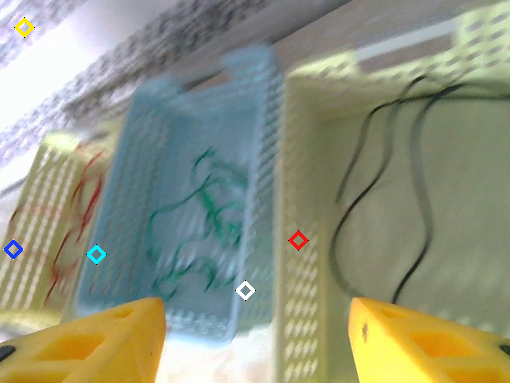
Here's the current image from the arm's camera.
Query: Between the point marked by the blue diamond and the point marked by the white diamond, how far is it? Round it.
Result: Approximately 42 cm.
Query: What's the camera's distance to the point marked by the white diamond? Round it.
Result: Approximately 25 cm.
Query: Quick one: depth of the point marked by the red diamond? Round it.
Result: Approximately 27 cm.
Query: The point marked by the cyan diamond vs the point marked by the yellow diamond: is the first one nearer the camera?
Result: Yes.
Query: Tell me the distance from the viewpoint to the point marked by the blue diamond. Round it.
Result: Approximately 47 cm.
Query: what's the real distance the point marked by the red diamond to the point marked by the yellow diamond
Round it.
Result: Approximately 45 cm.
